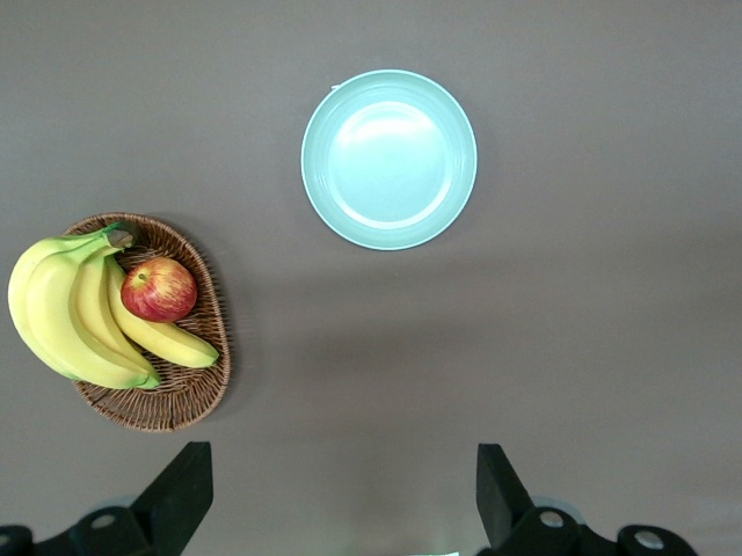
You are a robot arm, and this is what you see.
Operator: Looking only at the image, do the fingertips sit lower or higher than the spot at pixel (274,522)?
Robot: Higher
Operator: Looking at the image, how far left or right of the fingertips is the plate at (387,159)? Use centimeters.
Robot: right by 2.5
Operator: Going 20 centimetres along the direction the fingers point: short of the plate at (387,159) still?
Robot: Yes
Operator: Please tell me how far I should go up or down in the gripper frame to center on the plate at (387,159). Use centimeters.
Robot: up by 17.4
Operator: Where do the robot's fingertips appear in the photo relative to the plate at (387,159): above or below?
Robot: Below
